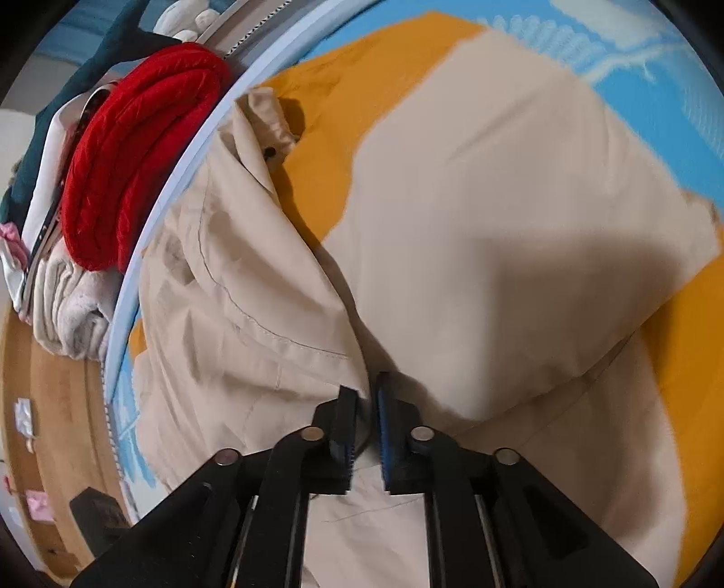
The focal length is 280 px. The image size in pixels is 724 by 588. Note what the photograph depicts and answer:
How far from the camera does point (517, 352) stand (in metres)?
0.089

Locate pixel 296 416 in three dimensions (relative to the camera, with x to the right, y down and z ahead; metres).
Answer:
(-0.031, 0.052, 0.123)

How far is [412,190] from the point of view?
0.106 m

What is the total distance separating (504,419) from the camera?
0.297 ft

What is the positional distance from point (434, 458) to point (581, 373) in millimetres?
63

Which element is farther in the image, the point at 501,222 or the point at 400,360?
the point at 400,360

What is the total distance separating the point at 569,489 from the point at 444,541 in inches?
2.82

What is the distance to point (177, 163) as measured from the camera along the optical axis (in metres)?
0.400

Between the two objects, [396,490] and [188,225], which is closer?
[396,490]

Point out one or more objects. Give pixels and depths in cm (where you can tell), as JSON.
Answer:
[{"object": "beige garment", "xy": [475, 203], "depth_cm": 9.3}, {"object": "red knitted garment", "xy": [135, 158]}, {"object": "wooden floor", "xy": [49, 429]}]

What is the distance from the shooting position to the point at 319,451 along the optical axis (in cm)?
7.4

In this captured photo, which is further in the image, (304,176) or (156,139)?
(156,139)

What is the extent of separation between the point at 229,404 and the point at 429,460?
122mm

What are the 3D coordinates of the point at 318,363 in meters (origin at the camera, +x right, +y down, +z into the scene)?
(-0.018, 0.023, 0.113)

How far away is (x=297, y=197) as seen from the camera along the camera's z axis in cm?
14.7

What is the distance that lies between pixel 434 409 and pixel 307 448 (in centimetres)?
5.6

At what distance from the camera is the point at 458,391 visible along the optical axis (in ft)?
0.326

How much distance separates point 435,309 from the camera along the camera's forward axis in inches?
4.08
